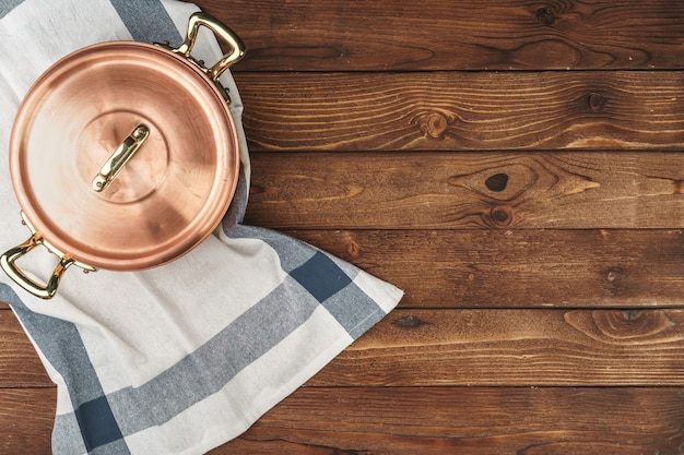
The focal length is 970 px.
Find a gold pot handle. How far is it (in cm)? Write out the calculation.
Position in the image: (221, 34)
Edges: (188, 22), (236, 61)
Size in the image = √((236 - 188)² + (61 - 22)²) = 62 px
Real size ≈ 6.0 cm
Depth = focal length × real size / size in the image = 970 × 6.0 / 62 = 93.9 cm
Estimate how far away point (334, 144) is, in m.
1.13
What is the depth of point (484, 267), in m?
1.15
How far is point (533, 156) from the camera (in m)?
1.14
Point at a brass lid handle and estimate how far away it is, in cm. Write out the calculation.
Position in the image: (120, 157)
Edges: (94, 189), (145, 126)
Size in the image = √((145 - 94)² + (189 - 126)²) = 81 px
Real size ≈ 7.4 cm
Depth = focal length × real size / size in the image = 970 × 7.4 / 81 = 88.6 cm
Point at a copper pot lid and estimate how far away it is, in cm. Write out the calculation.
Position in the image: (137, 129)
Edges: (23, 207), (224, 103)
Size in the image = √((224 - 23)² + (207 - 103)²) = 226 px
Real size ≈ 22.2 cm
Depth = focal length × real size / size in the image = 970 × 22.2 / 226 = 95.3 cm
